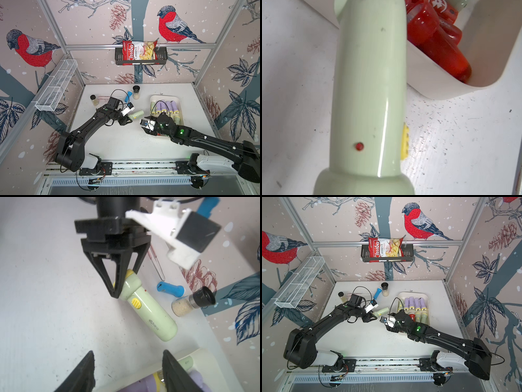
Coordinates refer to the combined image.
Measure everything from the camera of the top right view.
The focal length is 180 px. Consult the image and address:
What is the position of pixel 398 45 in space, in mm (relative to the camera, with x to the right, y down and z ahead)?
(2, -23, 86)

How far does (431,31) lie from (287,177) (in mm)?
238

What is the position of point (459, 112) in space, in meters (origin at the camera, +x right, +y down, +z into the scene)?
(0.099, 0.023, 0.291)

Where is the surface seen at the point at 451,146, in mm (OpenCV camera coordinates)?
(82, 67, 270)

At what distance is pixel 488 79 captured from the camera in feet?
0.79

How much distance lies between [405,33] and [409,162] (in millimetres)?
186

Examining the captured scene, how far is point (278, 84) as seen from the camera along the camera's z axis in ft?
0.66

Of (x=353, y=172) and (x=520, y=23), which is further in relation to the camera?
(x=520, y=23)

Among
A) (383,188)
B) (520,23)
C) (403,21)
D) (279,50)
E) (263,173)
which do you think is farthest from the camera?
(520,23)

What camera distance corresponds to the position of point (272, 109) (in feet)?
0.63

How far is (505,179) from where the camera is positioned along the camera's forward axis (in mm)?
288

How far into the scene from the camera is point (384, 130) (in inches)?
2.86

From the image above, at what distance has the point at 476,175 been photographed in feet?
0.89

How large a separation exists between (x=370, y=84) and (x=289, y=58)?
196 millimetres

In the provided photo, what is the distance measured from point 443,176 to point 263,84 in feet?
0.86

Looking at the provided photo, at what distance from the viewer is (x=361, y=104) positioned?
0.07 meters

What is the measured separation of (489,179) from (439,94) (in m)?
0.14

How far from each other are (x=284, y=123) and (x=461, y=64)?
0.24 metres

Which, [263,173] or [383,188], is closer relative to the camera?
[383,188]

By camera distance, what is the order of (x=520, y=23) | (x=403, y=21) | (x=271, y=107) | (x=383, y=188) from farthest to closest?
(x=520, y=23) → (x=271, y=107) → (x=403, y=21) → (x=383, y=188)

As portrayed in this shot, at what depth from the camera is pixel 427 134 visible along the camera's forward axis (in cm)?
26.1

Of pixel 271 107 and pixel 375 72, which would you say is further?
pixel 271 107

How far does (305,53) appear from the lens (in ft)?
0.74
